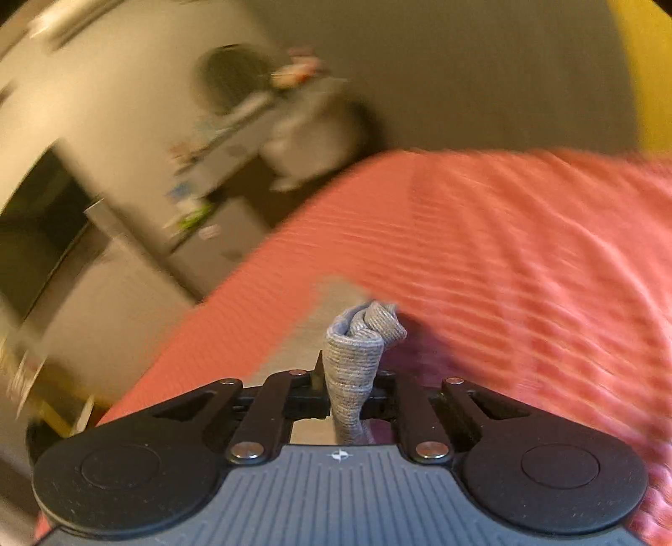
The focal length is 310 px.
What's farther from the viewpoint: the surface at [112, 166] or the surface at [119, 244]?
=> surface at [119, 244]
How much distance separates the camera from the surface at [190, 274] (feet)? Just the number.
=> 4.3
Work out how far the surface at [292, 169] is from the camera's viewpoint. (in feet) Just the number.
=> 4.1
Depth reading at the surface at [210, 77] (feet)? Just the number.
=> 4.4
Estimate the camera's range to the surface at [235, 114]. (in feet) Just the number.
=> 4.2
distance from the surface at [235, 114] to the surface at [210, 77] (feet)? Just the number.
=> 1.3
